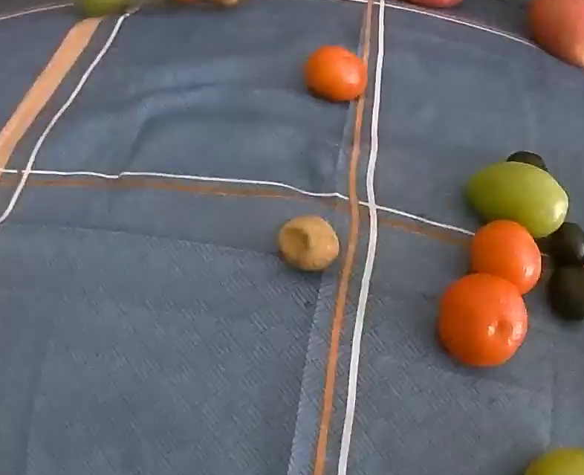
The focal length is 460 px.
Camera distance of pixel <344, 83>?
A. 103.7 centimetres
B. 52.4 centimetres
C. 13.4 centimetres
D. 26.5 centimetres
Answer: D. 26.5 centimetres
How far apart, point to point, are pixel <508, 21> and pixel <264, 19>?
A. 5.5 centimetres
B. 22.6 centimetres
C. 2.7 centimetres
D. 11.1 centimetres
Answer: B. 22.6 centimetres
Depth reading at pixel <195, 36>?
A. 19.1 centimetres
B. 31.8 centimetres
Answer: B. 31.8 centimetres
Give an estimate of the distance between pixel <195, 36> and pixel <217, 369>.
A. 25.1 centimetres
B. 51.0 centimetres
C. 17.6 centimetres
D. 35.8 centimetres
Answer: A. 25.1 centimetres
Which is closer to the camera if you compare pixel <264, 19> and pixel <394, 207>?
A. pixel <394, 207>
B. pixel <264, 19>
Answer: A. pixel <394, 207>
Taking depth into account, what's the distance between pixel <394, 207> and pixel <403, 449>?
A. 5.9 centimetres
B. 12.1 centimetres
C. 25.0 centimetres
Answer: B. 12.1 centimetres
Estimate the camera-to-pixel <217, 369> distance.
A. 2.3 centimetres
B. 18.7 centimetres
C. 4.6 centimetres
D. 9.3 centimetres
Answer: B. 18.7 centimetres
